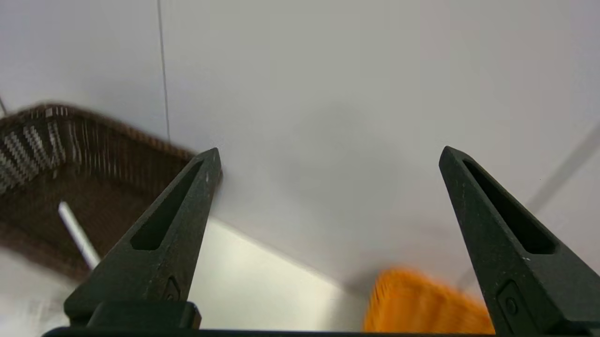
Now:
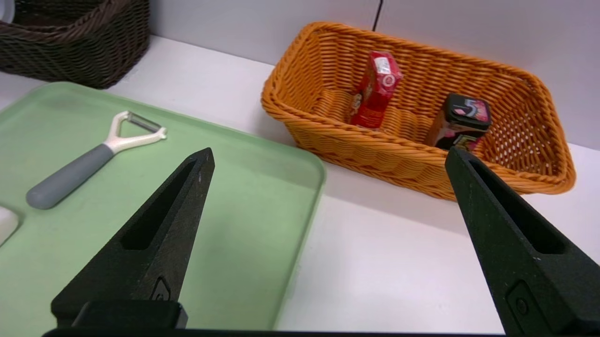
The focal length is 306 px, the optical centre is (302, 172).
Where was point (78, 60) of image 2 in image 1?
hidden
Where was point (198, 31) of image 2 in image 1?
[255, 225]
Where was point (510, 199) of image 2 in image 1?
on the gripper
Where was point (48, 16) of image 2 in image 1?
[105, 176]
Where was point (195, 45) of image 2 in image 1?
[247, 234]
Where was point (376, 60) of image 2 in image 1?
out of view
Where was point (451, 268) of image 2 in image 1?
out of view
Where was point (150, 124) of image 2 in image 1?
out of view
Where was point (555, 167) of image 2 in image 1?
out of view
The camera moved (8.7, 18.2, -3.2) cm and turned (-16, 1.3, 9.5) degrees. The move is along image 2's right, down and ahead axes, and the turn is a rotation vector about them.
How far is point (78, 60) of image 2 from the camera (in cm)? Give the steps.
In image 1: hidden, so can't triangulate
Depth by eye ≈ 35.0 cm
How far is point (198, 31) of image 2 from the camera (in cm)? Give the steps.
In image 1: (255, 225)
Lens distortion: small
Without the rotation = (255, 225) rotated by (16, -1.3, -9.5) degrees = (251, 147)
Disparity in y = 147 - 31 = 116 px
Pixels from centre = 147 - 172 = -25 px
Depth = (focal length × move down - pixels from centre × move ahead) / disparity = (306 × 18.2 - (-25) × (-3.2)) / 116 = (5569.2 - 80) / 116 = 5489.2 / 116 = 47.3 cm
